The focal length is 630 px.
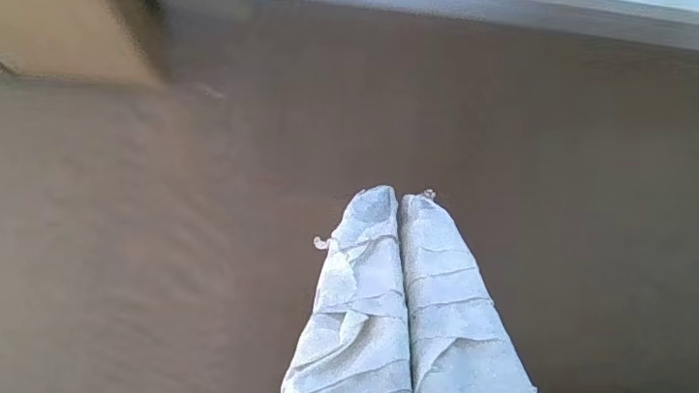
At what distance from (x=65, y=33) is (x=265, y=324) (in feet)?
1.11

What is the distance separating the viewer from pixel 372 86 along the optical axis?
72.1 centimetres

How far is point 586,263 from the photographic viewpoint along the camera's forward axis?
2.351 ft

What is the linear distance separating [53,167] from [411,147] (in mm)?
386

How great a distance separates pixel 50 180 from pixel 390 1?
41.9 cm

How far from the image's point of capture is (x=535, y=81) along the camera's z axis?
2.444 feet

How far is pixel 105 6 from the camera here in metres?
0.49

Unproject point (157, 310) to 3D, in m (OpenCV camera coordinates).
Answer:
(-0.201, 0.119, 0.651)

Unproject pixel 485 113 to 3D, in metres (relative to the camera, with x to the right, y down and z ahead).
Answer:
(0.154, -0.093, 0.732)

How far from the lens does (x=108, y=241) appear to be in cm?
65.6

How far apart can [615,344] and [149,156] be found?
0.55 m

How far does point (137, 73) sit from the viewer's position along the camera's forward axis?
2.085ft

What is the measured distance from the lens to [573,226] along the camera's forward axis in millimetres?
722

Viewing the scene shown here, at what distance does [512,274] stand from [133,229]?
1.362ft

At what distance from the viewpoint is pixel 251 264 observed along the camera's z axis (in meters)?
0.67

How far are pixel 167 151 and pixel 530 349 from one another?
452 millimetres

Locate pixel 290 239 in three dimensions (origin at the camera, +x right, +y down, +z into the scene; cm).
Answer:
(-6.3, 4.7, 68.1)

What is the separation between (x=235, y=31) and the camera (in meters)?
0.71
